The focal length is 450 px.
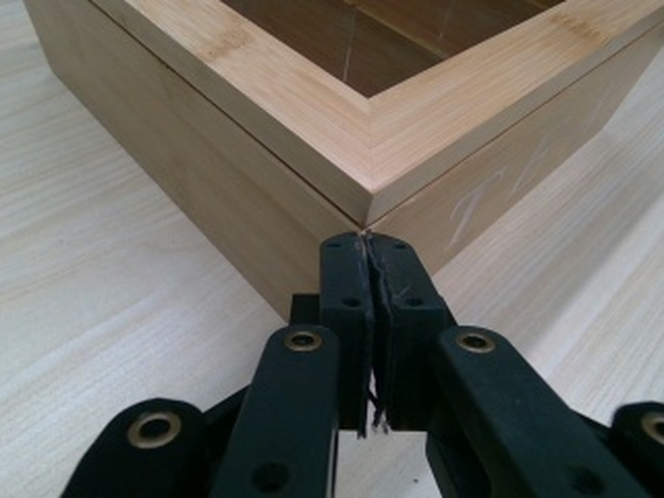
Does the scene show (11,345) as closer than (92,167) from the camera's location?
Yes

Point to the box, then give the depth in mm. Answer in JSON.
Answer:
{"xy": [299, 125], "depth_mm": 93}

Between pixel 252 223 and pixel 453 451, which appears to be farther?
pixel 252 223

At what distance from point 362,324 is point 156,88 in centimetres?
12.0

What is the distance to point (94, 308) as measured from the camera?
0.167m

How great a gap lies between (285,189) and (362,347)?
0.153ft

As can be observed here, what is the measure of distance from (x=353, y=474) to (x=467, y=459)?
0.085m

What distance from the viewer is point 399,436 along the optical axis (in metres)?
0.151

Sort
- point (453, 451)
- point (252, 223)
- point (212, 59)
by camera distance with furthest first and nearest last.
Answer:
point (252, 223), point (212, 59), point (453, 451)

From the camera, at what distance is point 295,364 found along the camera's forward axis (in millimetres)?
65

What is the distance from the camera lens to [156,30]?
118 mm

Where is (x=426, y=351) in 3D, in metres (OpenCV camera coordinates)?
(0.016, 0.018, 0.077)

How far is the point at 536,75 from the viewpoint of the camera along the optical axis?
0.126m

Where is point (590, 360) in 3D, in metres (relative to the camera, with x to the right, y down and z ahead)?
(0.101, 0.044, 0.177)

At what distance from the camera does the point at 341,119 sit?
96 millimetres

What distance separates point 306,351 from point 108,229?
0.504 feet

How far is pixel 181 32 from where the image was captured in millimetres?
114

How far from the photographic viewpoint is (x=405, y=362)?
0.078 metres
